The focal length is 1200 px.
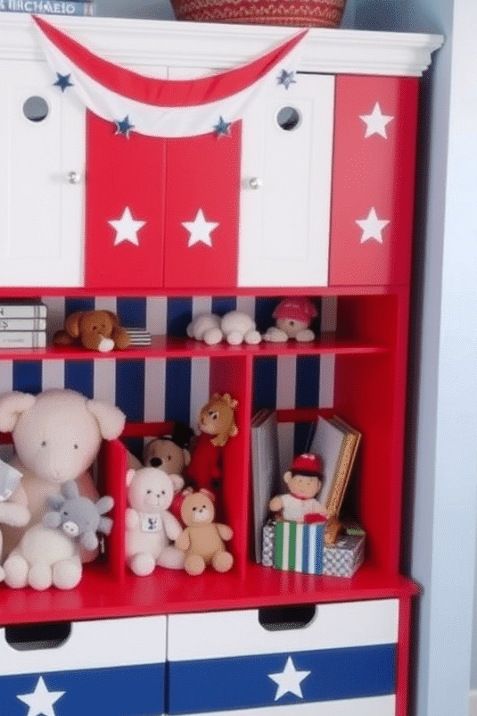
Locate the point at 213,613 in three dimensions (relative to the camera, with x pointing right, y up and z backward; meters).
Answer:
(-0.06, -0.56, -2.65)

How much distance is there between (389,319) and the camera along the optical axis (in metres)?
2.80

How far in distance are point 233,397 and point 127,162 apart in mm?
632

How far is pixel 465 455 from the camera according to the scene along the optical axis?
2.76m

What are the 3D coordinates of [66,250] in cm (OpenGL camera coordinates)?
(-36, 23, -251)

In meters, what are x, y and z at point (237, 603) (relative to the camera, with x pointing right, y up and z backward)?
(0.00, -0.53, -2.65)

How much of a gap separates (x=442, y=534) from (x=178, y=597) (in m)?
0.61

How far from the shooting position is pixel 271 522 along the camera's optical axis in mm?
2865

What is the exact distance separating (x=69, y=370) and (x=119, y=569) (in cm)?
52

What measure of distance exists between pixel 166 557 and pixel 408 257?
0.89 meters

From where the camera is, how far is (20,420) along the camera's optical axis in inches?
107

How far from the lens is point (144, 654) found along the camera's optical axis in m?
2.60

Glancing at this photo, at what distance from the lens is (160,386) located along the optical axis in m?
2.99

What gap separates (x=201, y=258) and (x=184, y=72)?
0.40 m

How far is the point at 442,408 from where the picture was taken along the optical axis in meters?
2.72

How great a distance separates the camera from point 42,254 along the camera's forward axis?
2496mm

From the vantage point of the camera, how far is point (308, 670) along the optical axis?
2.72m

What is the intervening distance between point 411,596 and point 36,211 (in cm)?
122
